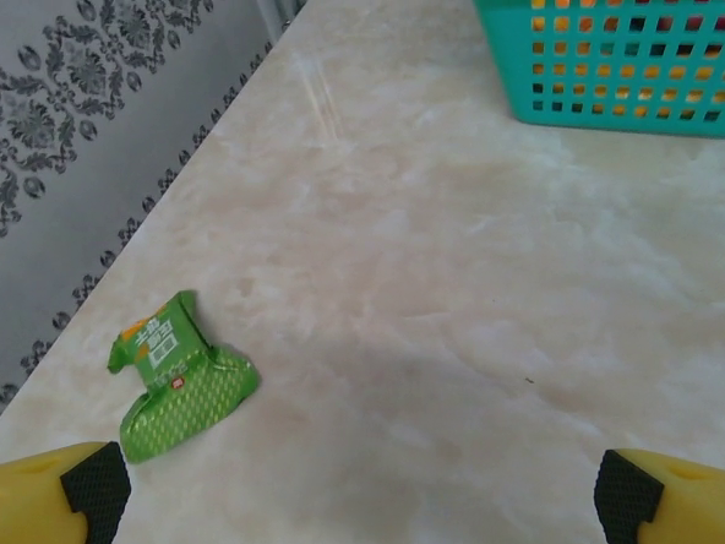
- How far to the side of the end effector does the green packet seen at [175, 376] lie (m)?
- Left 0.091 m
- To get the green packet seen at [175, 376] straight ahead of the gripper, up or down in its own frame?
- Down
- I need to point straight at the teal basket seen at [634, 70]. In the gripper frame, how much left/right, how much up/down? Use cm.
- Right 13.7 cm, up 6.8 cm
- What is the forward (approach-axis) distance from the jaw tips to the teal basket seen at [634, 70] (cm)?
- Approx. 19.6 cm
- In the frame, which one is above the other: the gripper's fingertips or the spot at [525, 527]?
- The gripper's fingertips
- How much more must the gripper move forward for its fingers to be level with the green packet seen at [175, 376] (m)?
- Approx. 0.124 m
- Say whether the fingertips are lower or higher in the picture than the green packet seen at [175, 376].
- Lower
